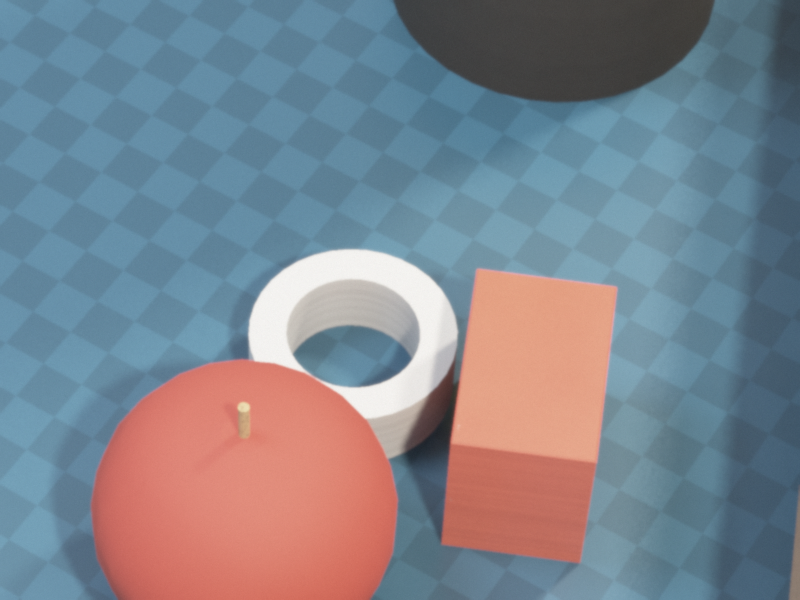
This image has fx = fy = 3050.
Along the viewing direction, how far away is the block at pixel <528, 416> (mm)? 682
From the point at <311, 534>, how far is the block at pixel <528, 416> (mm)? 63
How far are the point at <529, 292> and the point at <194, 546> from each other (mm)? 107
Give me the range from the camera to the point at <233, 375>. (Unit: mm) 667
